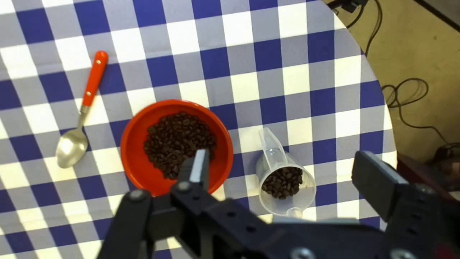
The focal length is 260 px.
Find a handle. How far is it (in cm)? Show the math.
Position in the image: (101, 57)
Edge pixels: (87, 105), (103, 51)
Span in the image = sqrt((103 - 87)^2 + (105 - 51)^2) = 56 px
Actual span ≈ 8.9 cm
Depth = focal length * actual span / span in the image = 260 * 8.9 / 56 = 41.3 cm
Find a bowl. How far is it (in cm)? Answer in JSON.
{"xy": [144, 175], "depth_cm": 42.2}
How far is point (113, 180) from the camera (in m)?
0.464
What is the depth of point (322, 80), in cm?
42.5
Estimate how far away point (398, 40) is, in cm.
118.0
